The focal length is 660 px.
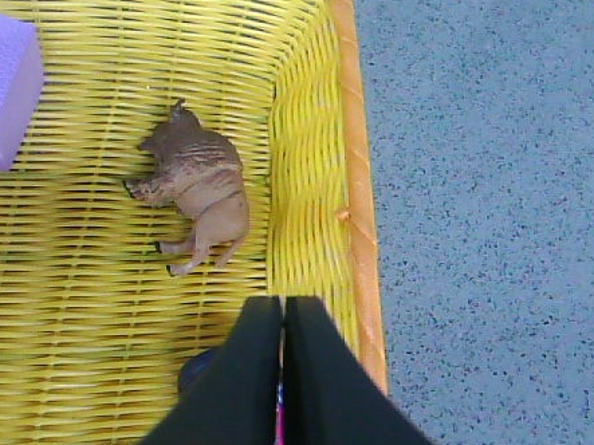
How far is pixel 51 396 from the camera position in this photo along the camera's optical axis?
0.319 m

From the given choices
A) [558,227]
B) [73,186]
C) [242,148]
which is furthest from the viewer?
[558,227]

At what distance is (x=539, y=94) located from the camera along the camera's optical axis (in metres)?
0.450

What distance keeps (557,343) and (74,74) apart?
12.51 inches

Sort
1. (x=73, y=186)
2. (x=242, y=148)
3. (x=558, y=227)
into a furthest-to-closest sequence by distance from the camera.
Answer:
1. (x=558, y=227)
2. (x=242, y=148)
3. (x=73, y=186)

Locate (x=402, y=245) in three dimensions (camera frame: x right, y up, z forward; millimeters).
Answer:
(62, -14, 389)

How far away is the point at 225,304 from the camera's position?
35.0 cm

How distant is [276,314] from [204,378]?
0.022 meters

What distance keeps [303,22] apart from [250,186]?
0.104 metres

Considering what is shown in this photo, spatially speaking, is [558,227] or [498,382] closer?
[498,382]

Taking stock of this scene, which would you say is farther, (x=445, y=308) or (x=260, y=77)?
(x=260, y=77)

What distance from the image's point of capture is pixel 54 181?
1.172 ft

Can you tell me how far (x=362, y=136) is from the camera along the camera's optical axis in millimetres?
336

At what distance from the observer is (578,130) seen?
17.48 inches

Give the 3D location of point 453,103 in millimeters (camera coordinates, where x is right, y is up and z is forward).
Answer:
(103, 78, 434)

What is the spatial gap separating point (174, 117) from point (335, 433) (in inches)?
12.29

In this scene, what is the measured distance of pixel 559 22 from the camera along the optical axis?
479 mm

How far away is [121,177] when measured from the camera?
365 millimetres

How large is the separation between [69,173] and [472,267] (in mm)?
236

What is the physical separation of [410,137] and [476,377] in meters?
0.149

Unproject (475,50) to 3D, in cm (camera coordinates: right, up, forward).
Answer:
(12.3, 11.9, 45.5)

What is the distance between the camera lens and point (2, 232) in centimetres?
34.2

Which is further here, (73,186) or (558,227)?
(558,227)
